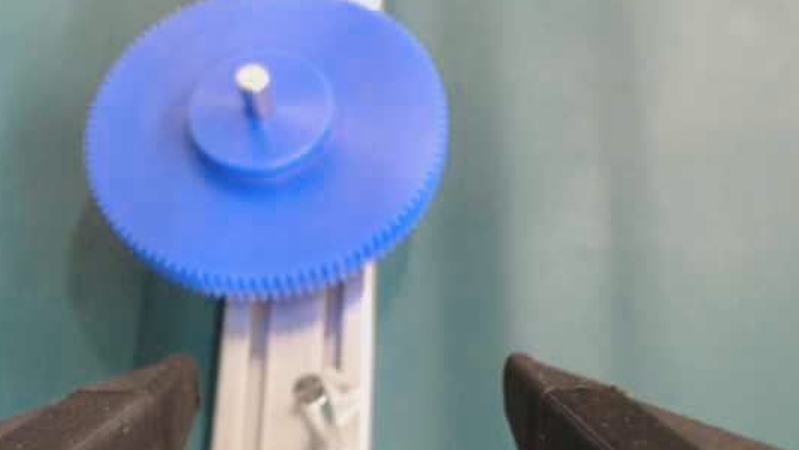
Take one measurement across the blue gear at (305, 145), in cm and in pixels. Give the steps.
Physical size ~ 15.4 cm
Opposite edges: (85, 145), (445, 145)
Size in the image = 445 - 85 = 360 px
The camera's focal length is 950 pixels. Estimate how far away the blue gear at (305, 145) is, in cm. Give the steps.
Depth = focal length * physical size / size in the image = 950 * 15.4 / 360 = 40.6 cm
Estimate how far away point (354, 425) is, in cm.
37.0
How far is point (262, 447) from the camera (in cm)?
37.1
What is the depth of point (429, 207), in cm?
44.0
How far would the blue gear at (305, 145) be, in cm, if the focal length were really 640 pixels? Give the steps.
Depth = focal length * physical size / size in the image = 640 * 15.4 / 360 = 27.4 cm
